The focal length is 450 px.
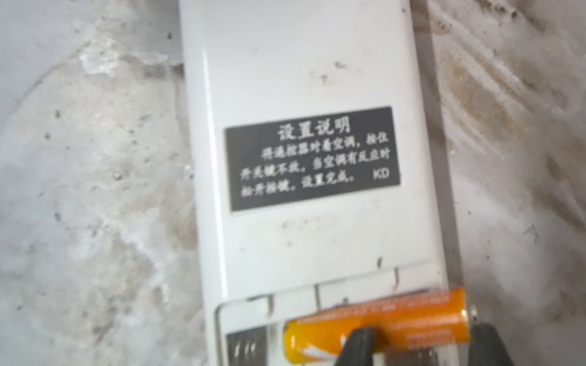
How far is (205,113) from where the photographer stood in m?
0.106

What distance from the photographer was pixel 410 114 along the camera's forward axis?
10.1cm

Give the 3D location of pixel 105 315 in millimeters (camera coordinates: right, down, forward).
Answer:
(-40, 27, 127)

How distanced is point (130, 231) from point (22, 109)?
0.124 ft

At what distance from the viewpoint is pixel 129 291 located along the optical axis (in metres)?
0.125

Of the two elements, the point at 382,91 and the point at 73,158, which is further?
the point at 73,158

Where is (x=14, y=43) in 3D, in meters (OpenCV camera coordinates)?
(-0.065, -0.033, 0.128)

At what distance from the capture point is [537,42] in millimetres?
114

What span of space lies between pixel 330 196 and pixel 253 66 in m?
0.032

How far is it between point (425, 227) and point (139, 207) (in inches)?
2.69

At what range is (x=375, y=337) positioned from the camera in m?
0.100

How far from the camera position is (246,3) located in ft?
0.342

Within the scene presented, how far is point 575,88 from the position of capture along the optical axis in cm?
11.3

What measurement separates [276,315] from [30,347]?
5.8 centimetres

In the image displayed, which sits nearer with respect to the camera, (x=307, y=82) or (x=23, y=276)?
(x=307, y=82)

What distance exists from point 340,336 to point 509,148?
0.205 feet

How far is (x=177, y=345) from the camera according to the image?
0.124 meters

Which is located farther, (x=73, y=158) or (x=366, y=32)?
(x=73, y=158)

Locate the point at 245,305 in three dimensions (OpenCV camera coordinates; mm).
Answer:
(-8, 23, 106)

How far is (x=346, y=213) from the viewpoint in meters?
0.102

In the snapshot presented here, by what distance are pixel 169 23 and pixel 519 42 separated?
3.75 inches
